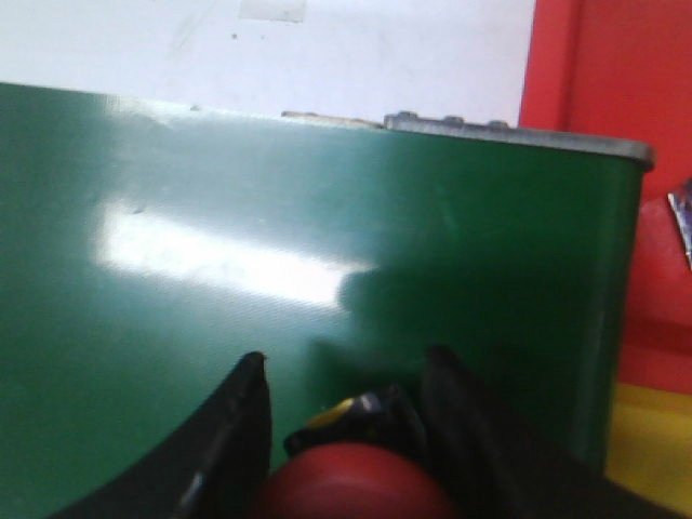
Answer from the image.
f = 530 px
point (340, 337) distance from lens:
16.0 cm.
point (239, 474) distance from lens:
8.6 cm.
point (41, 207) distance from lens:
17.5 cm.
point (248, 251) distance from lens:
16.6 cm.
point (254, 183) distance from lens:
16.7 cm.
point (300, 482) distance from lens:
8.8 cm.
